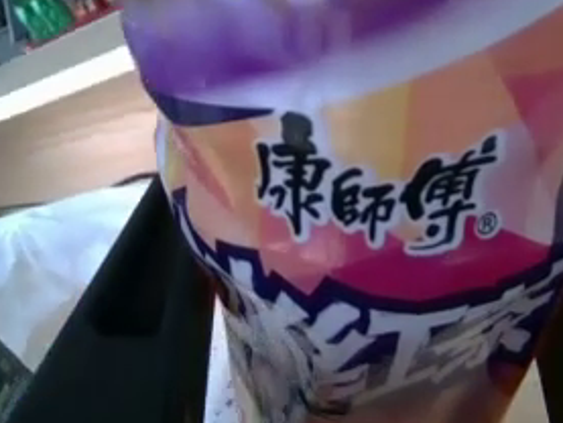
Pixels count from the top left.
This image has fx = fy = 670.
[INFO] nearer to lens (the spot at pixel column 76, row 212 / the spot at pixel column 72, row 151): the spot at pixel column 76, row 212
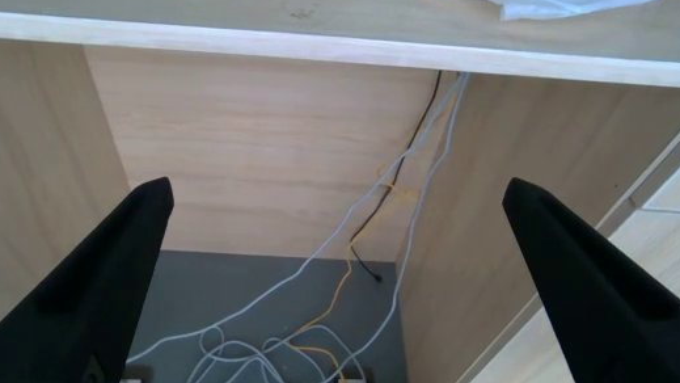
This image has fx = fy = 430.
[INFO] nearer to lens (the counter located at column 219, row 30 / the spot at pixel column 253, row 109): the counter located at column 219, row 30
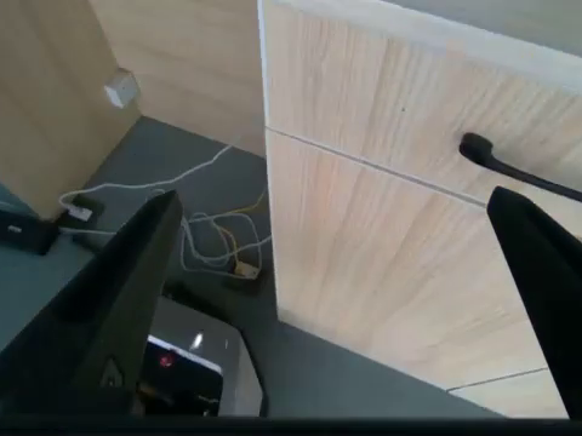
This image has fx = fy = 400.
[INFO] nearer to lens (the spot at pixel column 93, row 110 / the black handle located at column 553, row 182): the black handle located at column 553, row 182
